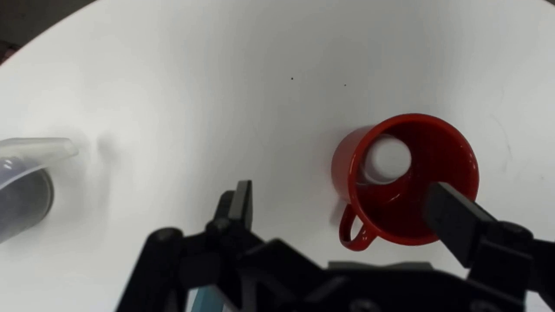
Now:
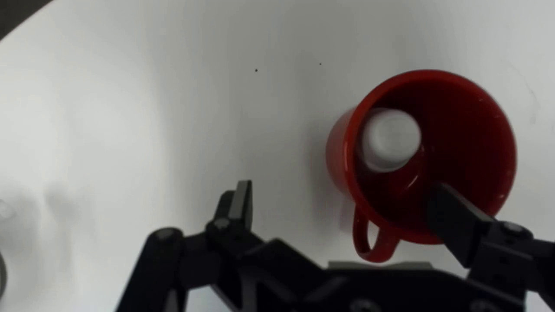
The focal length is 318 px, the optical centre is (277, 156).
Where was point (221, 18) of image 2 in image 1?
[273, 30]
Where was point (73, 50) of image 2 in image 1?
[147, 28]
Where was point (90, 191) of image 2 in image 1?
[136, 147]
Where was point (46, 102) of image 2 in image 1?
[115, 66]
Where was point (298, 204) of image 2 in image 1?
[302, 195]
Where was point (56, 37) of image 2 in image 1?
[135, 14]
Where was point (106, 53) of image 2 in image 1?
[173, 37]
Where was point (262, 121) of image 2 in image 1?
[288, 121]
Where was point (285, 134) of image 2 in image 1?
[303, 136]
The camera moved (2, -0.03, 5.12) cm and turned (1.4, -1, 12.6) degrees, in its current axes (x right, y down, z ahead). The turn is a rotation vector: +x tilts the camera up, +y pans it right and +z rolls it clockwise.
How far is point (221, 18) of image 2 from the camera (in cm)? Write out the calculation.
In image 1: (273, 30)
Lens distortion: small
Corrected for the turn = (273, 30) rotated by (-1.4, 1, -12.6) degrees = (252, 42)
Shift in x = 252 - 221 = 31 px
Pixels from centre = 252 - 277 = -25 px
Depth = (focal length · move right - pixels from centre · move ahead) / shift = (318 · 2 - (-25) · 5.12) / 31 = (636 - (-128)) / 31 = 764 / 31 = 24.6 cm
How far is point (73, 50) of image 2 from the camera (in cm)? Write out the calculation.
In image 1: (147, 28)
Lens distortion: small
Corrected for the turn = (147, 28) rotated by (-1.4, 1, -12.6) degrees = (131, 68)
Shift in x = 131 - 73 = 58 px
Pixels from centre = 131 - 277 = -146 px
Depth = (focal length · move right - pixels from centre · move ahead) / shift = (318 · 2 - (-146) · 5.12) / 58 = (636 - (-747.52)) / 58 = 1383.52 / 58 = 23.9 cm
